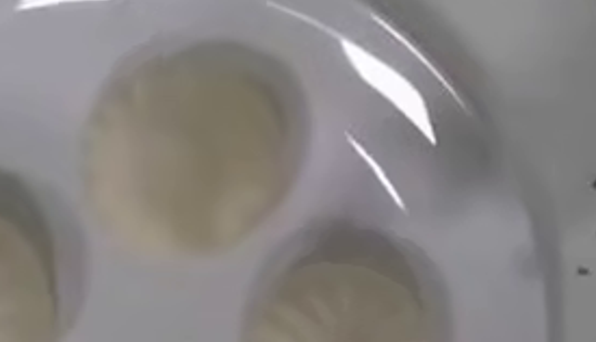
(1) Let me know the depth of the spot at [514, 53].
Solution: Roughly 0.320 metres.
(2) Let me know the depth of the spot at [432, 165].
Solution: Roughly 0.296 metres.
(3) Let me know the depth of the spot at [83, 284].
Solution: Roughly 0.294 metres.
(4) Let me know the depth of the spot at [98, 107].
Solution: Roughly 0.298 metres.
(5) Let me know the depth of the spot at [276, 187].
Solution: Roughly 0.300 metres.
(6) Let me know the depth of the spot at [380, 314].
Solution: Roughly 0.297 metres.
